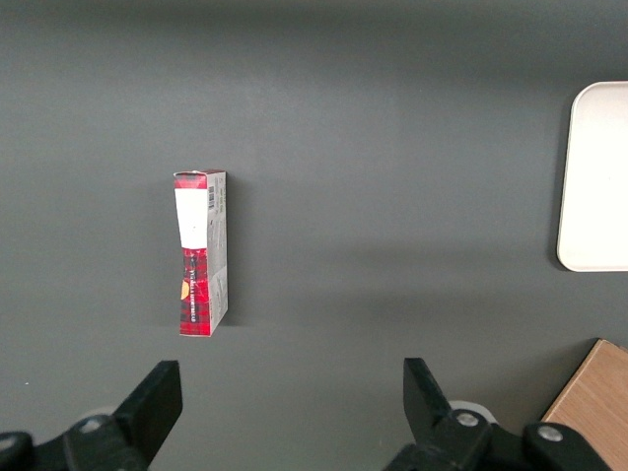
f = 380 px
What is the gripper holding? nothing
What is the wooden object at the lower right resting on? the grey surface
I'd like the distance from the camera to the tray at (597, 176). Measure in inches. 20.8 inches
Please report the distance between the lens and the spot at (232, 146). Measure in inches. 20.4 inches
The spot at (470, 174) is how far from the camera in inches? 20.7 inches
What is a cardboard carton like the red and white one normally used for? packaging a product
